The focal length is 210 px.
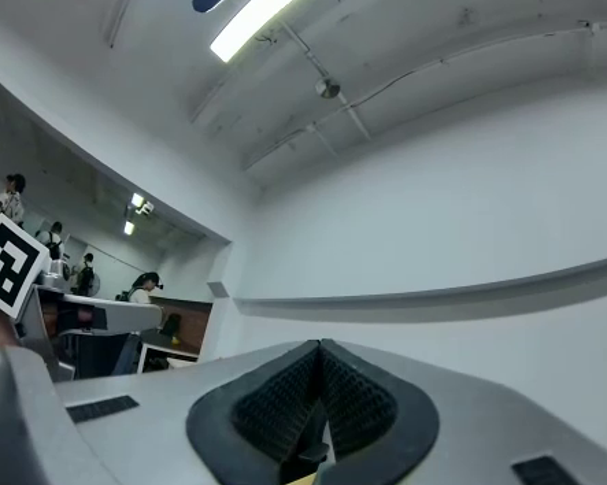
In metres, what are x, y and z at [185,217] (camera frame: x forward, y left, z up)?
(2.198, 1.350, 0.284)

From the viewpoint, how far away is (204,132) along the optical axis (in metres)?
2.480

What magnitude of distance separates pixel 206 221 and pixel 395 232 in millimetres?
2057

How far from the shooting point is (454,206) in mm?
1108

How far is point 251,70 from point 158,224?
4908mm

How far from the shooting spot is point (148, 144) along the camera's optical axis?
1.901 meters

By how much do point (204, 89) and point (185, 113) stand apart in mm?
415

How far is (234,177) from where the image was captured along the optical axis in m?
2.769

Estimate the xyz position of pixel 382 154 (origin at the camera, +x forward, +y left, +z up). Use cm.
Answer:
(177.5, -74.6, 84.2)

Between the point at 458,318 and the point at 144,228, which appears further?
the point at 144,228

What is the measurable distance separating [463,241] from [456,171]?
0.555m

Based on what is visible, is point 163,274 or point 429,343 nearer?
point 429,343

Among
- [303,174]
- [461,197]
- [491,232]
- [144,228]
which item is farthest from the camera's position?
[144,228]

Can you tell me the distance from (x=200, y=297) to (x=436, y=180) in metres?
3.435

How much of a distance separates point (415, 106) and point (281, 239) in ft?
6.285

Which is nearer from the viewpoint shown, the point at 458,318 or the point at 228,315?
the point at 458,318

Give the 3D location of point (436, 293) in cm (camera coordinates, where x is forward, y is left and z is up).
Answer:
(104.6, -76.9, -30.4)

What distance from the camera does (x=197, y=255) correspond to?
13.395 ft

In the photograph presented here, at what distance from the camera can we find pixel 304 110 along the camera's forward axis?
82.65 inches

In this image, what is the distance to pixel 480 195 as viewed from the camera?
1.006m

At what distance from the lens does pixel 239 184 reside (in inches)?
110.10

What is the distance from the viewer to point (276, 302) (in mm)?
2027

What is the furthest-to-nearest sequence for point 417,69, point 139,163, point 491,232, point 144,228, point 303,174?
point 144,228 → point 303,174 → point 139,163 → point 417,69 → point 491,232
